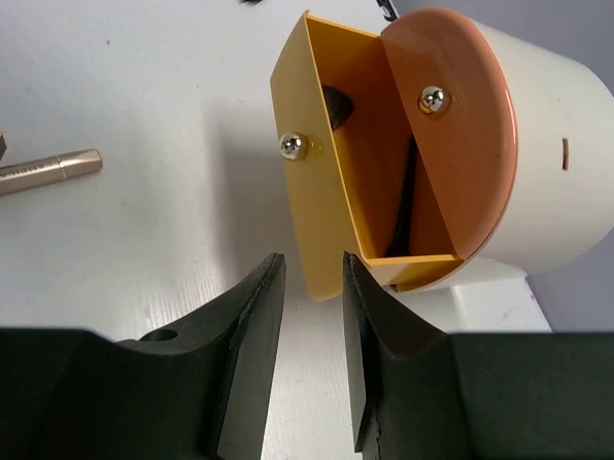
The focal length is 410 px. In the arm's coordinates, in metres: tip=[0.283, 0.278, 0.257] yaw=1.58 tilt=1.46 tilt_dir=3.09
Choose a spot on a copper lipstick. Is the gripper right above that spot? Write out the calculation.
Copper lipstick: at (47, 170)
Going straight down, the gripper lands at: (190, 374)
Offset right in the image ≈ -0.150 m
Offset up in the image ≈ 0.148 m
Image right, in the arm's axes = (cos(yaw), sin(yaw)) = (cos(1.58), sin(1.58)) = (-0.009, 1.000)
Image up, in the arm's axes = (-sin(yaw), cos(yaw)) = (-1.000, -0.009)
Move = offset right × image right + offset up × image up = -0.150 × (-0.009, 1.000) + 0.148 × (-1.000, -0.009) = (-0.147, -0.151) m
Goal = tip + move = (0.283, 0.278) + (-0.147, -0.151) = (0.136, 0.127) m
Length of the move = √((-0.147)² + (-0.151)²) = 0.211 m
Lined up (within 0.02 m)? 0.211 ≥ 0.02, so no
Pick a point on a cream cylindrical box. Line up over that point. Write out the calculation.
Cream cylindrical box: at (556, 151)
Going straight down, the gripper lands at: (190, 374)
Offset right in the image ≈ 0.176 m
Offset up in the image ≈ 0.119 m
Image right, in the arm's axes = (cos(yaw), sin(yaw)) = (cos(1.58), sin(1.58)) = (-0.009, 1.000)
Image up, in the arm's axes = (-sin(yaw), cos(yaw)) = (-1.000, -0.009)
Move = offset right × image right + offset up × image up = 0.176 × (-0.009, 1.000) + 0.119 × (-1.000, -0.009) = (-0.121, 0.175) m
Goal = tip + move = (0.283, 0.278) + (-0.121, 0.175) = (0.162, 0.453) m
Length of the move = √((-0.121)² + 0.175²) = 0.213 m
Lined up already (within 0.02 m)? 0.213 ≥ 0.02, so no
